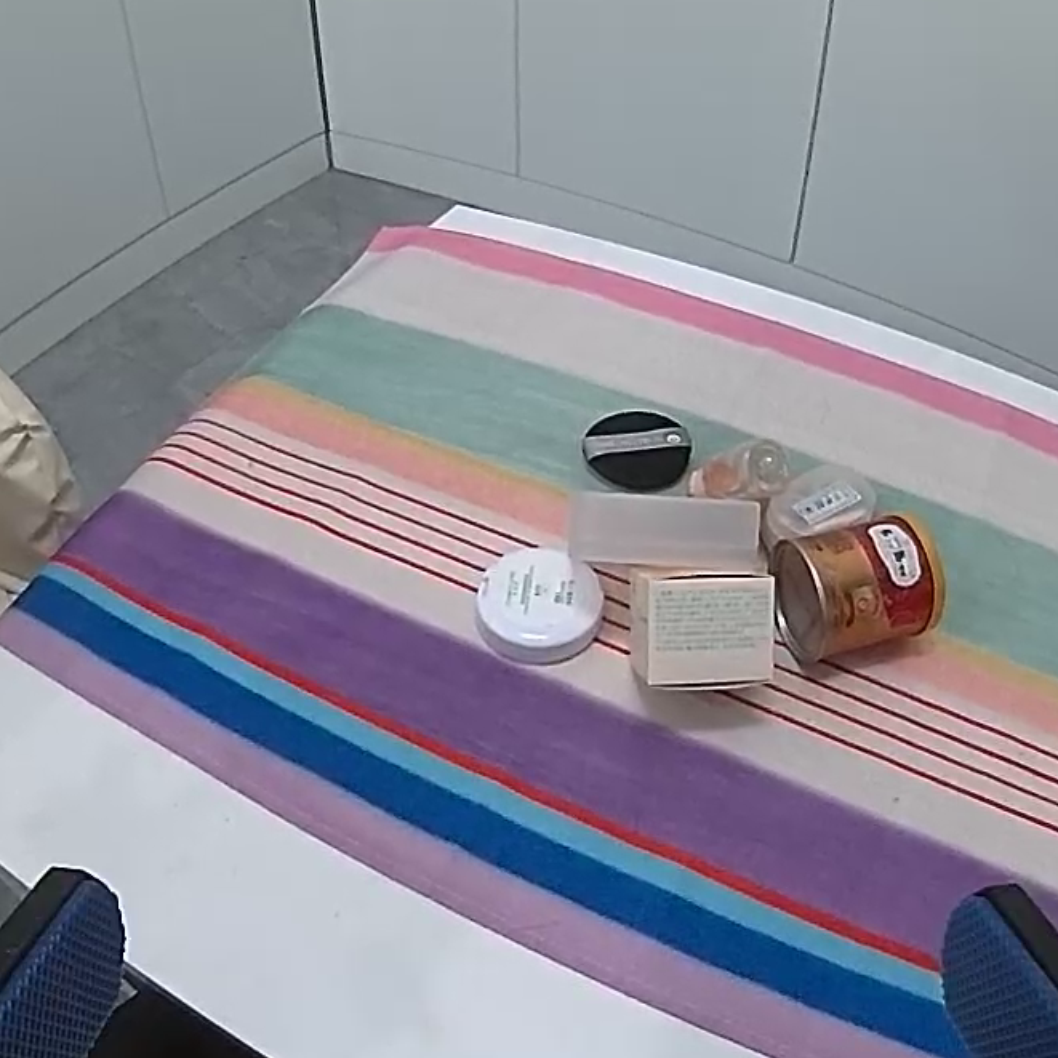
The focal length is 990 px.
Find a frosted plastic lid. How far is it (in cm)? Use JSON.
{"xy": [535, 599], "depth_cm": 43.2}
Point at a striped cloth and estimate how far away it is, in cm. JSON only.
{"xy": [765, 860], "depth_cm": 36.9}
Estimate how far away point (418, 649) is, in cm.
43.6
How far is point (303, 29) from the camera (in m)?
1.470
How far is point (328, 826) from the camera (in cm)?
38.1
